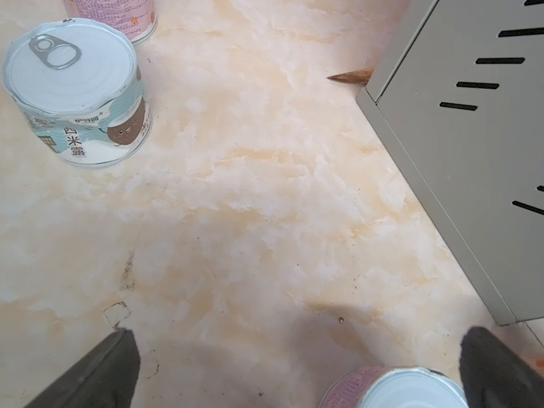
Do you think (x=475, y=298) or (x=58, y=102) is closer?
(x=58, y=102)

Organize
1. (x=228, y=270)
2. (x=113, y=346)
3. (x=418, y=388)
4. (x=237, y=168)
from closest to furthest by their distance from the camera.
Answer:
(x=113, y=346) → (x=418, y=388) → (x=228, y=270) → (x=237, y=168)

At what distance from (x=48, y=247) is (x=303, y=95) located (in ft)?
0.73

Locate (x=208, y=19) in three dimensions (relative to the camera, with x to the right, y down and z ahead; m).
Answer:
(-0.063, -0.175, 0.331)

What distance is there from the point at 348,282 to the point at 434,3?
0.19 metres

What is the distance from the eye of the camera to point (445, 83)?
0.22 m

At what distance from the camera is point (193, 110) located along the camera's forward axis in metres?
0.29

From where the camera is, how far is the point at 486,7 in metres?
0.18

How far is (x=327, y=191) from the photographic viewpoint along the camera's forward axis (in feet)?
0.92

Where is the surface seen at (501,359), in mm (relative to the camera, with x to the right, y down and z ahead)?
(52, 32, 78)

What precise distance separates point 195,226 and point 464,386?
0.633ft

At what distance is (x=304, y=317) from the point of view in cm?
24.2

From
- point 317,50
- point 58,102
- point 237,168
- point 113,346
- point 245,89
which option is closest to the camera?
point 113,346

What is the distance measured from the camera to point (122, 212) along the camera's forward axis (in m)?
0.25

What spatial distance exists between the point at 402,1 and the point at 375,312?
0.35 meters

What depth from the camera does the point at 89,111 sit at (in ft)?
0.69

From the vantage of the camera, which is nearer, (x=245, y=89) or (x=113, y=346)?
(x=113, y=346)

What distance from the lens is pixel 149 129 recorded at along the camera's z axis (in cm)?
27.4

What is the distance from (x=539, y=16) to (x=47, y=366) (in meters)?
0.32

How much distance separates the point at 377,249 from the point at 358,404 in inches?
4.64

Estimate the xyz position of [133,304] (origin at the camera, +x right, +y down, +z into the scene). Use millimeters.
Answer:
(-85, 56, 230)

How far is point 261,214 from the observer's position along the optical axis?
26.4 cm
